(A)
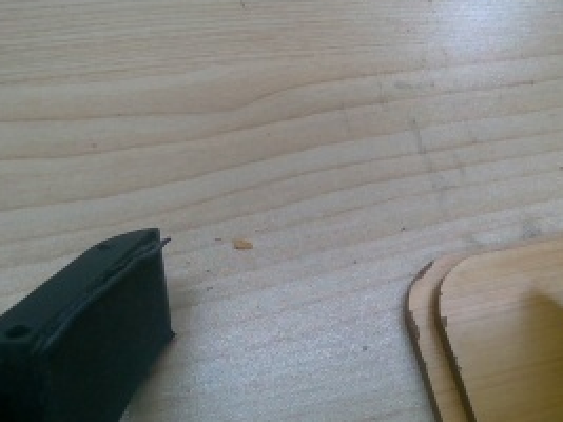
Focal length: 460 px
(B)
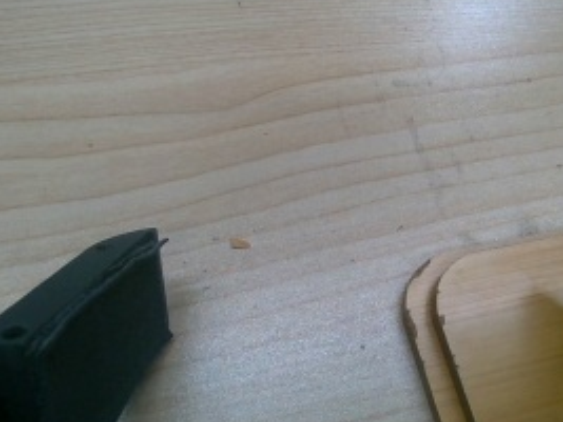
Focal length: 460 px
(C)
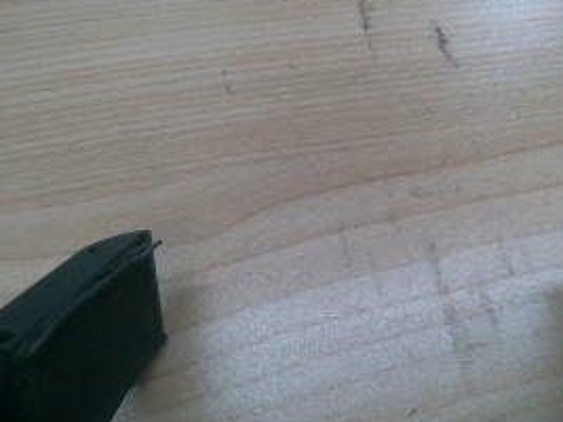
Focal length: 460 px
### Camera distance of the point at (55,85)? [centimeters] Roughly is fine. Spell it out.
fourteen centimetres

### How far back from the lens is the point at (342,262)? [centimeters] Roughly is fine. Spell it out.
ten centimetres

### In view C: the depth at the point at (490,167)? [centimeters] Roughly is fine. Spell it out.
eleven centimetres

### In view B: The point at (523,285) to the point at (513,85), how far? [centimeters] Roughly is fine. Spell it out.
seven centimetres

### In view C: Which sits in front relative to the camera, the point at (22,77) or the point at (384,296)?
the point at (384,296)

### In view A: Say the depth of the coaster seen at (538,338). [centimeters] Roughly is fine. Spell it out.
nine centimetres

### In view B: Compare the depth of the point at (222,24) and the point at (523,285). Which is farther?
the point at (222,24)

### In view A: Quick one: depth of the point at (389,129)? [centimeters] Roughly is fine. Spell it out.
thirteen centimetres

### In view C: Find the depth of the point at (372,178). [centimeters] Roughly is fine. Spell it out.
eleven centimetres

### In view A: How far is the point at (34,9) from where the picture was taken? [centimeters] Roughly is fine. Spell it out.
fifteen centimetres

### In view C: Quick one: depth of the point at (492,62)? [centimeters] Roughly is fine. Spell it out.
thirteen centimetres

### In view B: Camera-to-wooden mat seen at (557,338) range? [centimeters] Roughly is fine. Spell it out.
nine centimetres

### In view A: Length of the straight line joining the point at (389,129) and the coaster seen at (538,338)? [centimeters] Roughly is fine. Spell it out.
seven centimetres

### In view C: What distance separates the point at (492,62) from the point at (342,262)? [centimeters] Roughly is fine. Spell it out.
eight centimetres

